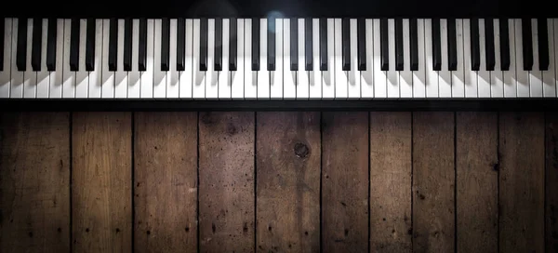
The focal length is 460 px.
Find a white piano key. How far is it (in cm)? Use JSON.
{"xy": [263, 62], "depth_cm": 84.7}
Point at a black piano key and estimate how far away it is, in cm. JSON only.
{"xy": [35, 44], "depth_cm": 84.9}
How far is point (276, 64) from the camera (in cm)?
84.3
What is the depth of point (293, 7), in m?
0.867
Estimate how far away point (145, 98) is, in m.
0.843
